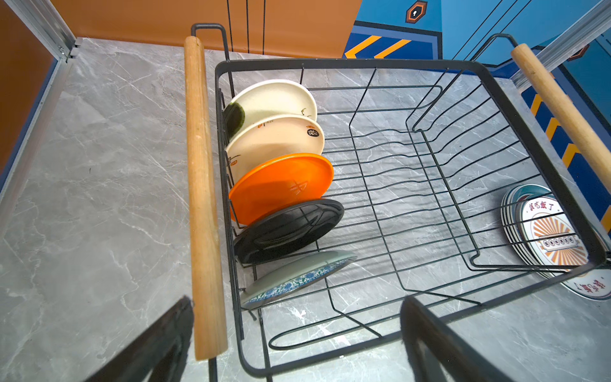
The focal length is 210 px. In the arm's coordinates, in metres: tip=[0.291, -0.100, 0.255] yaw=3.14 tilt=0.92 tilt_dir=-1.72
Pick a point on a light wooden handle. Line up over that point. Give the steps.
Light wooden handle: at (201, 198)
Spot straight below the gripper: (264, 302)
Offset right in the image ≈ -0.059 m
Offset up in the image ≈ 0.065 m
Image right, in the arm's axes = (cos(yaw), sin(yaw)) = (cos(3.14), sin(3.14)) = (-1.000, 0.002)
Image up, in the arm's axes = (-sin(yaw), cos(yaw)) = (-0.002, -1.000)
Move = offset right * image right + offset up * image up = -0.059 * (-1.000, 0.002) + 0.065 * (-0.002, -1.000) = (0.059, -0.065) m
Target = tip + move = (0.291, -0.100) + (0.059, -0.065) = (0.350, -0.165) m
Distance to move = sqrt(0.059^2 + (-0.065)^2) = 0.088 m
Lined up to begin with (within 0.02 m)? 0.088 >= 0.02, so no
